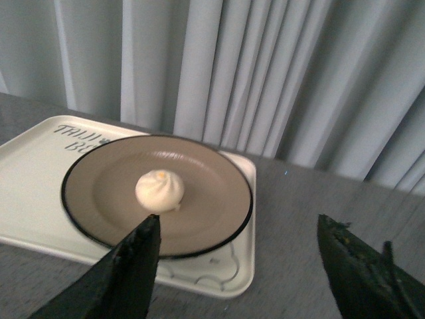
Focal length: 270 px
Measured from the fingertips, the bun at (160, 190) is 220 millimetres away.
